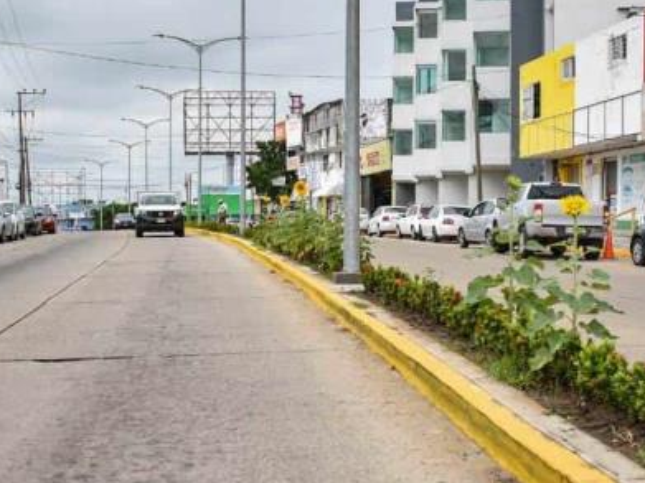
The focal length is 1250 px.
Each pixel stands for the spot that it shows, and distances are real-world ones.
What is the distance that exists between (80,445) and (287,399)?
1.95 metres

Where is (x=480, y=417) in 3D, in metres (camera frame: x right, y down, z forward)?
(0.90, 1.00, 7.01)

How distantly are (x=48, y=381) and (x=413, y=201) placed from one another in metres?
67.1

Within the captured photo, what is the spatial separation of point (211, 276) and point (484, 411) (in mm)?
15930

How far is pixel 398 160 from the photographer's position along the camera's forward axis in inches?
2895

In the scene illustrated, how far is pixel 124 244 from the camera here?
42.0m

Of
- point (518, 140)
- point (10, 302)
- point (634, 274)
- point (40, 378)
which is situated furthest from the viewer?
point (518, 140)

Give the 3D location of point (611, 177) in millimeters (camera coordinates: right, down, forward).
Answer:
(9573, -2133, 41161)

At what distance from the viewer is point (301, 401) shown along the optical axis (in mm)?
8583

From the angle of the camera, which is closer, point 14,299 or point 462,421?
point 462,421

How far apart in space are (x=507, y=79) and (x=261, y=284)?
148 feet

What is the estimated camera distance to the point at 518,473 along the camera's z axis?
610 cm

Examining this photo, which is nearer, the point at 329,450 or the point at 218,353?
the point at 329,450

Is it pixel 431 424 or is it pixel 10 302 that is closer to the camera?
pixel 431 424

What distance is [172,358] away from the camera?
10788mm

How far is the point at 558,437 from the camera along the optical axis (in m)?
6.16

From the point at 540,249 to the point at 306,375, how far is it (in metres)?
2.25

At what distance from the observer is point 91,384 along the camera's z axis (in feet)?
30.6

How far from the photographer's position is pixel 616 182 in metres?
40.6

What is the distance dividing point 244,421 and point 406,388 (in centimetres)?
172

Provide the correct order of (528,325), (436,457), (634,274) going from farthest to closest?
(634,274)
(528,325)
(436,457)

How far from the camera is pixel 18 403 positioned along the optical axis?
8.56 m

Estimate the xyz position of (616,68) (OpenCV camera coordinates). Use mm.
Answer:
(9203, -5422, 39055)
